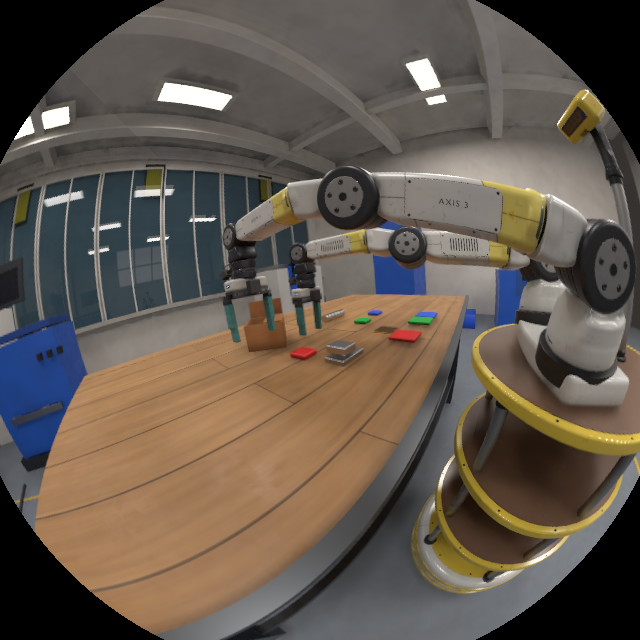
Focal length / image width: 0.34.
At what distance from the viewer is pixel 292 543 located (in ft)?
0.401

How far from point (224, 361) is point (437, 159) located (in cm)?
557.9

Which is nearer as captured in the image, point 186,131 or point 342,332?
point 342,332

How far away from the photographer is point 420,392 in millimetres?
355

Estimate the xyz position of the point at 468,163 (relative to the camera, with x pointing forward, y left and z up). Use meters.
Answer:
(2.987, -3.245, 3.420)

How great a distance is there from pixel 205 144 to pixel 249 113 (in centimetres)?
131.1

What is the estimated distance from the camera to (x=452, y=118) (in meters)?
2.417

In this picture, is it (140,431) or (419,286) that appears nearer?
(140,431)

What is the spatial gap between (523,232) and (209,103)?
4072 mm

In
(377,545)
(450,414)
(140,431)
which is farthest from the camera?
(450,414)

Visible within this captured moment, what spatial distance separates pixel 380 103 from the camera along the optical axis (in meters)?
2.227

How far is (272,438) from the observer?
286mm

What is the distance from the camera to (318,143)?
12.941 ft

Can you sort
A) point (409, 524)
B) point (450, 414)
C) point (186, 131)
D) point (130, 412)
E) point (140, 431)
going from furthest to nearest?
point (186, 131), point (450, 414), point (409, 524), point (130, 412), point (140, 431)

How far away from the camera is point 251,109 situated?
2367 mm

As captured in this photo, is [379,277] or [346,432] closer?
[346,432]

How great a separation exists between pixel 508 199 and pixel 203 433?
55.3cm

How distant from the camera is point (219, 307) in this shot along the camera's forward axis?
4.125 m

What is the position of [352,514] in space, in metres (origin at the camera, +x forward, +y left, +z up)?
(0.145, -0.031, -0.188)

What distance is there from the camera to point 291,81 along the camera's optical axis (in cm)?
181.8

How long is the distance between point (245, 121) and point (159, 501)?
493.0cm

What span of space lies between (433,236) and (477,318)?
13.836 feet

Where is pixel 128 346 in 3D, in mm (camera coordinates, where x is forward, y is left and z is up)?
(2706, 3388, -469)
